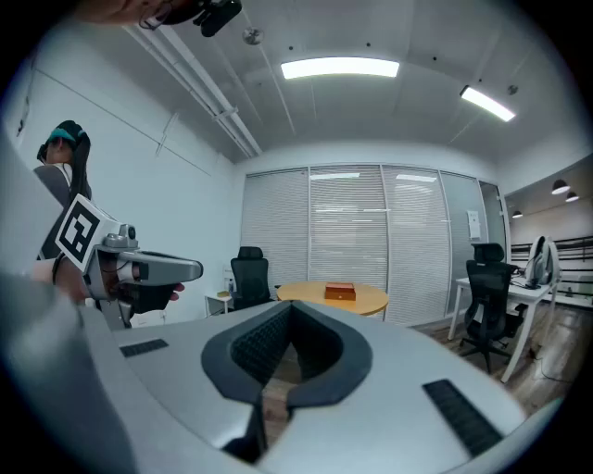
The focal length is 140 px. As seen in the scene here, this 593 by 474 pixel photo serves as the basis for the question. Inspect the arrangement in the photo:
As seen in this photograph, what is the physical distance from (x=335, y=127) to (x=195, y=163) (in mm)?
2272

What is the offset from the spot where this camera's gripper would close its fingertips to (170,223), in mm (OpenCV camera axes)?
(-1391, -178, 1132)

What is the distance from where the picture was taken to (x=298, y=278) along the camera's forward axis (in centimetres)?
191.9

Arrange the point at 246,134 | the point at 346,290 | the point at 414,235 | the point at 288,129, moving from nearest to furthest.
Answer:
the point at 346,290 → the point at 414,235 → the point at 246,134 → the point at 288,129

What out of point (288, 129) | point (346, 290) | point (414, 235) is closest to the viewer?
point (346, 290)

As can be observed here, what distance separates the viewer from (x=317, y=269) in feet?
6.163

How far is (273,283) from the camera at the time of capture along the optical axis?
6.517 ft

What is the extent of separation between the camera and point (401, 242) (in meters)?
1.662

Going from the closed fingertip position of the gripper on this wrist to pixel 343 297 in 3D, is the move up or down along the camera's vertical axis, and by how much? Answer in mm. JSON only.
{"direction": "down", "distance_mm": 435}

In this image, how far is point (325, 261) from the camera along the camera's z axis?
1868 millimetres

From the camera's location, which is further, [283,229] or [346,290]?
[283,229]

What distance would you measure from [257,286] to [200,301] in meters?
0.815

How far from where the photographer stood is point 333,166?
6.435ft

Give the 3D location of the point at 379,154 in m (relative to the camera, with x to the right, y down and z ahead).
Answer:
(1.304, -1.269, 1.830)

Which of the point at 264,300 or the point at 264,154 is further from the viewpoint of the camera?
the point at 264,154

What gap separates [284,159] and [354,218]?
1441mm

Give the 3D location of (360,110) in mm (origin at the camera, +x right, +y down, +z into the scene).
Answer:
(1136, -2190, 1848)

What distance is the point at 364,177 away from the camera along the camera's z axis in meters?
1.858

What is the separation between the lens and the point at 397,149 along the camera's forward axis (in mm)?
1768

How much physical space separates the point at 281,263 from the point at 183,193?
5.189 feet

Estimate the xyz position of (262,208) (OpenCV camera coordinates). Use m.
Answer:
(-0.526, -0.409, 2.136)

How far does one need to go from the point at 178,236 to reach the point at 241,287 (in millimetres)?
981

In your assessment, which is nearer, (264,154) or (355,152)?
(355,152)

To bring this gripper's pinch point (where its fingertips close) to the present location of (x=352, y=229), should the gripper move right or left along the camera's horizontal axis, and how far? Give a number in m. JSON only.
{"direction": "right", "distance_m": 0.775}

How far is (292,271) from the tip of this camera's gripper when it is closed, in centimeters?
190.0

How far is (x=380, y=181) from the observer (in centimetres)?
180.2

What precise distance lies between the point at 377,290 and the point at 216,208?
2.345 metres
